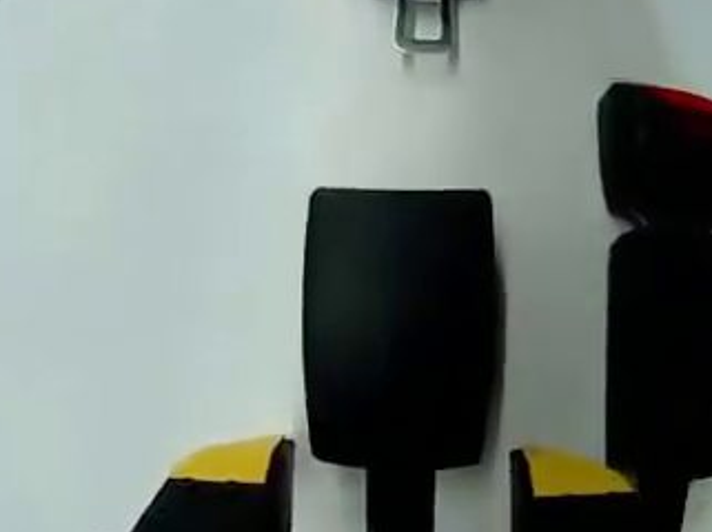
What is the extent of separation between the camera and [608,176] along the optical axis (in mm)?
138

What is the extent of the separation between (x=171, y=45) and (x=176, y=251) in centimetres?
9.7

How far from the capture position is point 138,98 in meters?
0.177

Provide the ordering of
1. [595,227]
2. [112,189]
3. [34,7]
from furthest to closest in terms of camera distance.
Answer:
[34,7], [112,189], [595,227]

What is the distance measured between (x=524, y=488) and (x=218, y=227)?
0.125m

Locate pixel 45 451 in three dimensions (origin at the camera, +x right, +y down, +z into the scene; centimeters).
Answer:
(-12.4, 7.6, 14.7)

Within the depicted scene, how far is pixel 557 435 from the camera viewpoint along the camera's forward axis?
130mm

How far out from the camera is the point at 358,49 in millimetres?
169

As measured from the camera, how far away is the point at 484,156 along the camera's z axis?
15.3 centimetres

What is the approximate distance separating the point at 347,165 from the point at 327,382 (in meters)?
0.076

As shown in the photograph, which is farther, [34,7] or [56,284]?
[34,7]

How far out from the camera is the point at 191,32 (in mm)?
182

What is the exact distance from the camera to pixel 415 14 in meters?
0.170

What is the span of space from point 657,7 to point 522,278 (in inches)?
5.98

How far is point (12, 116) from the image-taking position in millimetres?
188

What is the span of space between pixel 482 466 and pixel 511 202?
0.086 metres

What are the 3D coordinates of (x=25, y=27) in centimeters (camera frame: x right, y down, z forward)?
(-20.6, -13.6, 20.6)

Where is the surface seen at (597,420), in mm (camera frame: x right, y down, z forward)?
(75, 51, 129)

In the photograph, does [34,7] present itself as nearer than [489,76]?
No

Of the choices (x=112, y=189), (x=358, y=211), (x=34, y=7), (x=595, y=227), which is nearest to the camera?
(x=358, y=211)

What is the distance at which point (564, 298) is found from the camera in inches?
5.49

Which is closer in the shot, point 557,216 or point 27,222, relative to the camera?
point 557,216

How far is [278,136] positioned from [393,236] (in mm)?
71
